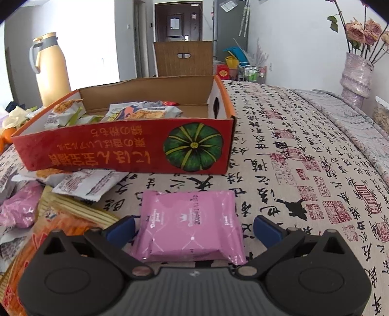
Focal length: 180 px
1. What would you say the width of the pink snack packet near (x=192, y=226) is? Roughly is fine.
I'd estimate 8 centimetres.
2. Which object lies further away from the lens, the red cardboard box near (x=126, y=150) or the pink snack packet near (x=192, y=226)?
That would be the red cardboard box.
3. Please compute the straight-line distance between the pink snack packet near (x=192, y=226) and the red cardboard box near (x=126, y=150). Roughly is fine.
About 11 centimetres apart.
